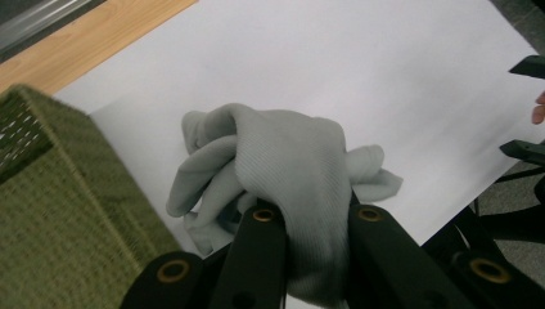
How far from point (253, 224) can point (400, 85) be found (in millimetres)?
432

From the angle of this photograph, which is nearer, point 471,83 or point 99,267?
point 99,267

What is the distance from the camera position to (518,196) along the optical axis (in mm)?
1129

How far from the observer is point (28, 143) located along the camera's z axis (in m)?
0.353

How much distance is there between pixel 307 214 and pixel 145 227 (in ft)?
1.003

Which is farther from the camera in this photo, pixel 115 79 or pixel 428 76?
pixel 428 76

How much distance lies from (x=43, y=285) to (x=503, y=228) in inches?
32.35

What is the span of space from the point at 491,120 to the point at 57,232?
65.2cm

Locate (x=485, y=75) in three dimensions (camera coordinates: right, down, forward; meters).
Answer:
(0.341, -0.127, 0.443)

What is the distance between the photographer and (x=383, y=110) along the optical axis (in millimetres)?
427

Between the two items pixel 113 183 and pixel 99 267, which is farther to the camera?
pixel 99 267

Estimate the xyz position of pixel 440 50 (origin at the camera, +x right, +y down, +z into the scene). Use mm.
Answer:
(269, -167, 445)

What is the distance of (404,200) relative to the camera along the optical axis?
0.410 meters

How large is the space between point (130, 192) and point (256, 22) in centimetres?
30.7

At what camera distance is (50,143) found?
1.229 feet

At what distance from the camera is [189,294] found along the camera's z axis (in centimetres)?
5.3

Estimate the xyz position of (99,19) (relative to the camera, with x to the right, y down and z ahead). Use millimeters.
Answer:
(-268, -209, 428)

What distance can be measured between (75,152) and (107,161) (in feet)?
0.194

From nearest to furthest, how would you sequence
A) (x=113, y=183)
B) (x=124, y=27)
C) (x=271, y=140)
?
(x=271, y=140)
(x=113, y=183)
(x=124, y=27)

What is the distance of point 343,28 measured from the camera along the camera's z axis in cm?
44.0

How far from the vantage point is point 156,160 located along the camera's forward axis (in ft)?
1.295

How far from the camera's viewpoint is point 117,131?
39.6 cm

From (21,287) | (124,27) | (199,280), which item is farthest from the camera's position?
(124,27)
